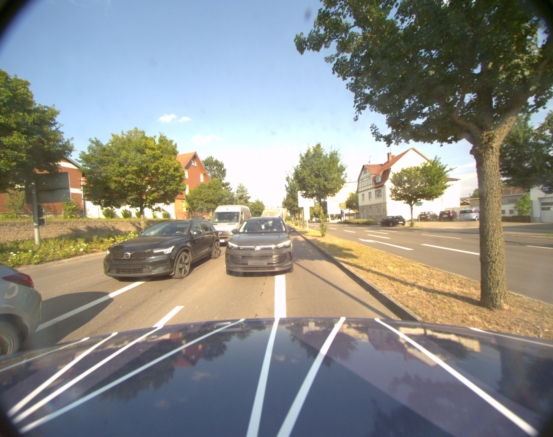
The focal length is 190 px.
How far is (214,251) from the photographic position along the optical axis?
7.70 meters

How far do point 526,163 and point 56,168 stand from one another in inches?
995

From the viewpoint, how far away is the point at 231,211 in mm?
12402

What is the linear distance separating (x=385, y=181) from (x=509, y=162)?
2128 cm

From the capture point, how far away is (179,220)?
29.5 metres

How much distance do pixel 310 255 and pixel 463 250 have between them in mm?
6829

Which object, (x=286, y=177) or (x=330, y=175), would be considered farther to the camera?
(x=286, y=177)

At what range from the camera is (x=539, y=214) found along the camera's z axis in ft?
70.8

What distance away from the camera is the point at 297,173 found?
41.6 ft

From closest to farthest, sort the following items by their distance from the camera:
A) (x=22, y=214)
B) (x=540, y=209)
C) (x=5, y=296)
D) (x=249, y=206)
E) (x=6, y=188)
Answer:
(x=5, y=296)
(x=6, y=188)
(x=22, y=214)
(x=540, y=209)
(x=249, y=206)

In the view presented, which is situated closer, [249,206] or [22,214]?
[22,214]

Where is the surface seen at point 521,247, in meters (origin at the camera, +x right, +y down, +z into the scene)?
(10.97, 1.22, 8.73)

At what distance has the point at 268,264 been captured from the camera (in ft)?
15.2

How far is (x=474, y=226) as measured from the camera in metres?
19.1

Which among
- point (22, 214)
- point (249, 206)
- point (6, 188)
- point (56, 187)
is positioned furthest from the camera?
point (249, 206)

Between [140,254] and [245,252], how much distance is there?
2.44 meters

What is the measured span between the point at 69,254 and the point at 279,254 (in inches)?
391

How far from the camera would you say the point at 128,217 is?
80.0 feet

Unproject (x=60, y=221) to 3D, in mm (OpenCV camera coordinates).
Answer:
(-18707, 60, 16693)

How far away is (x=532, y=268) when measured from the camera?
5.55 m

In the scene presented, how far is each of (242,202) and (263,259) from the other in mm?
46248

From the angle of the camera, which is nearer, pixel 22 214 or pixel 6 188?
pixel 6 188

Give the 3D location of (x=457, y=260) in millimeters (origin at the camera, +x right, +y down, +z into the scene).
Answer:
(6286, 1383, 6798)
